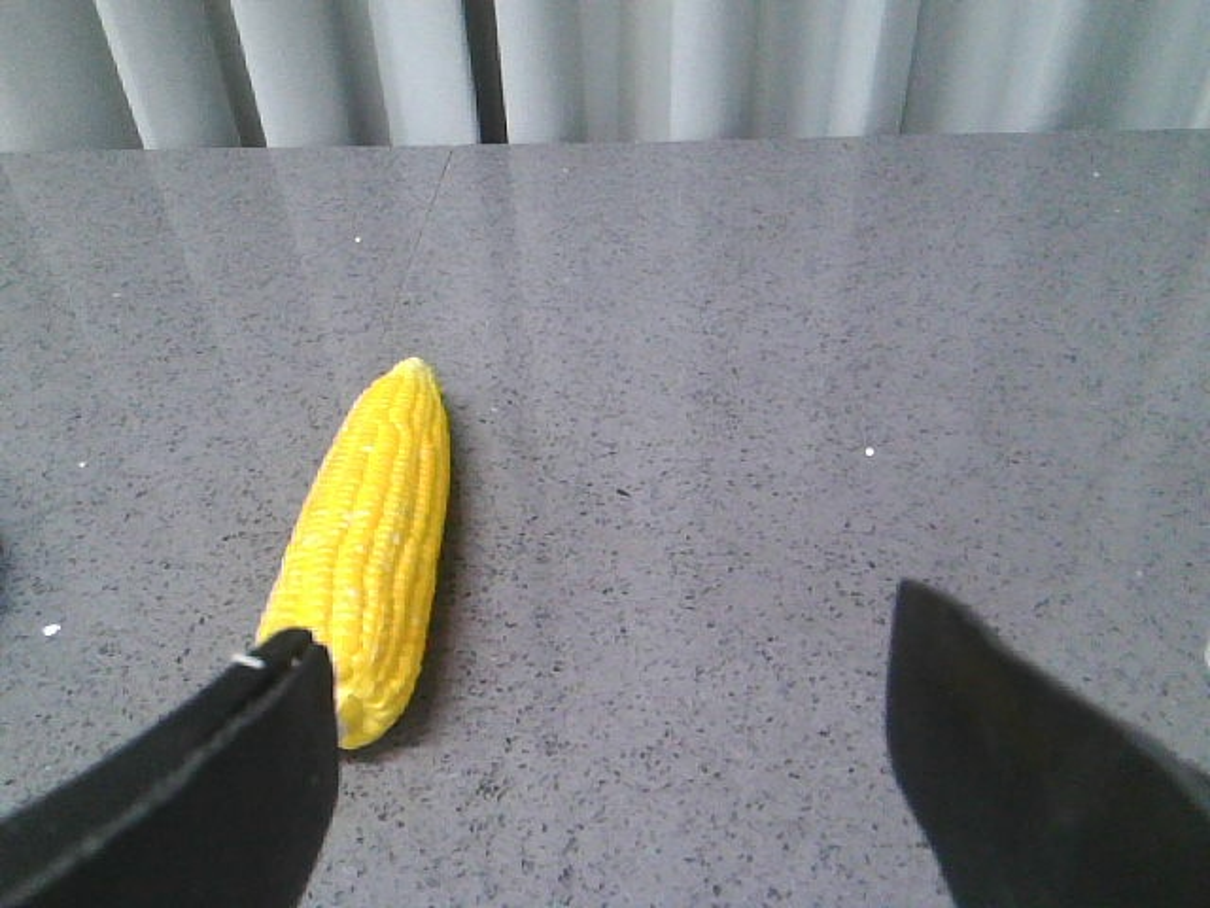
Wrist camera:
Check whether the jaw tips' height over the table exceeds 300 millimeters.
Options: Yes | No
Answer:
No
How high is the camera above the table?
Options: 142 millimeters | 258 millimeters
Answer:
258 millimeters
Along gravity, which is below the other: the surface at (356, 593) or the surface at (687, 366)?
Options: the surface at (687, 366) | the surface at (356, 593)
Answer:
the surface at (687, 366)
